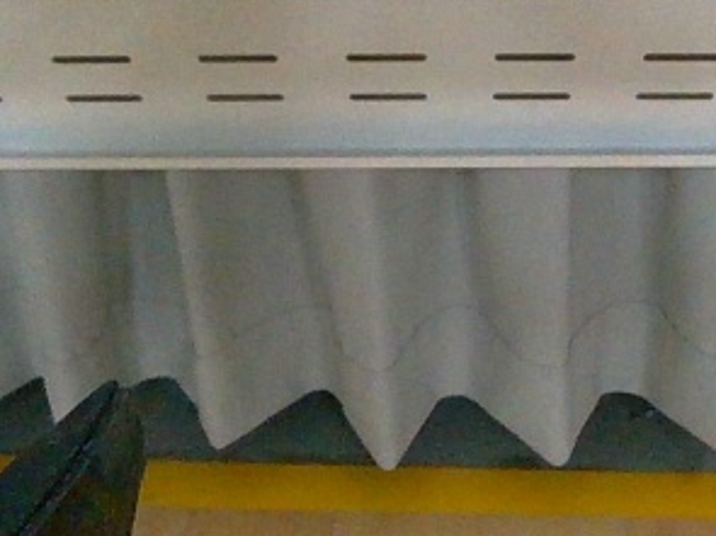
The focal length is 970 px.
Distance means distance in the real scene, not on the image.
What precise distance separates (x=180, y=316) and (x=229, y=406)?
83 mm

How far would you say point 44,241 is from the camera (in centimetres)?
80.0

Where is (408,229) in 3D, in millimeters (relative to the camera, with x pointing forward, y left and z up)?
(787, -42, 32)

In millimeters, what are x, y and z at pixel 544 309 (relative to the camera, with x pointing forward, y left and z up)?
(762, -148, -32)

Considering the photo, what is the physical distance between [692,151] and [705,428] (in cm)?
21.3

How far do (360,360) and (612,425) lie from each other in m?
0.210

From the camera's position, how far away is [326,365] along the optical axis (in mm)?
761

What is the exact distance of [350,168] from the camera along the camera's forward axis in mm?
734

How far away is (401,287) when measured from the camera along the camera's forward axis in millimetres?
785

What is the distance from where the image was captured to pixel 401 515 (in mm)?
786

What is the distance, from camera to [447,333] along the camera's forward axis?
0.765m

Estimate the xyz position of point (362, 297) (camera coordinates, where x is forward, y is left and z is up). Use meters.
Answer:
(0.777, -0.005, -0.022)

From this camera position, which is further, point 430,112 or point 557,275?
point 557,275

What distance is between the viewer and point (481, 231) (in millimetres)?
783

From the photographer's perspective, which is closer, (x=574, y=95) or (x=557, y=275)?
(x=574, y=95)

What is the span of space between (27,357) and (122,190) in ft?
0.482

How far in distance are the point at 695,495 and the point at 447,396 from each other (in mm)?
210

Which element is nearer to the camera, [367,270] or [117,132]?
[117,132]

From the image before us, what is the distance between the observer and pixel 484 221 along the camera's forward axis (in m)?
0.774

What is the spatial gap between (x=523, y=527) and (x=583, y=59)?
0.377 m

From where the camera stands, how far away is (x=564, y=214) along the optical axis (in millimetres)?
760
